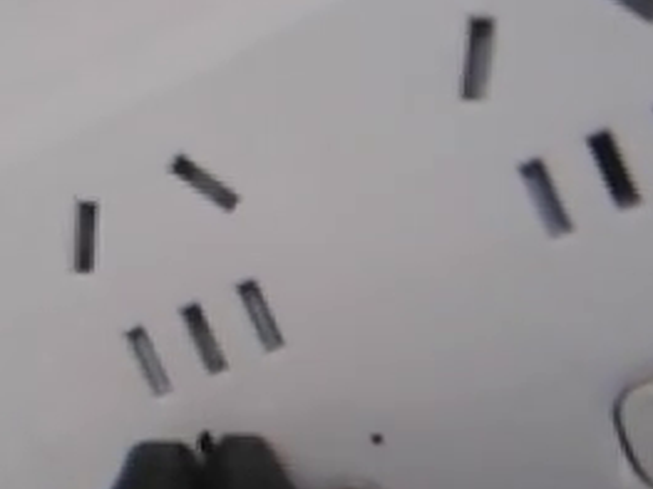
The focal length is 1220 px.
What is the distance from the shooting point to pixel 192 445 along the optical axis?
0.402 feet

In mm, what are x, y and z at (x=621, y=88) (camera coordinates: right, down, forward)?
(26, -14, 113)

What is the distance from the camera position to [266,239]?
4.67 inches

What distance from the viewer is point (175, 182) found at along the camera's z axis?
0.119 meters

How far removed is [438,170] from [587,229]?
14 millimetres

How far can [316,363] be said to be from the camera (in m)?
0.120

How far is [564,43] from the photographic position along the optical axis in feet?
0.371

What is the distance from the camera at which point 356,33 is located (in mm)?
115

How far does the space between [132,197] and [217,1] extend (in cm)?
3.5

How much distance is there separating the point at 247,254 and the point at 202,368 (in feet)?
0.041

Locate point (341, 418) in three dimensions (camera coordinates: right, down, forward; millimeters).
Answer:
(1, 17, 121)

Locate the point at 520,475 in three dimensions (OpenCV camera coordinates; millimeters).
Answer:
(18, 22, 120)

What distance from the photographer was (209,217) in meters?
0.119

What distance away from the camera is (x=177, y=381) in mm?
121

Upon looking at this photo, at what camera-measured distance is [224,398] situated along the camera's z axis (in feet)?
0.398

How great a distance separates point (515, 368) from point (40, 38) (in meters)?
0.070

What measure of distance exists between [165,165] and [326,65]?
1.8 centimetres

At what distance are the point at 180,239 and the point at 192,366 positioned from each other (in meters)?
0.013
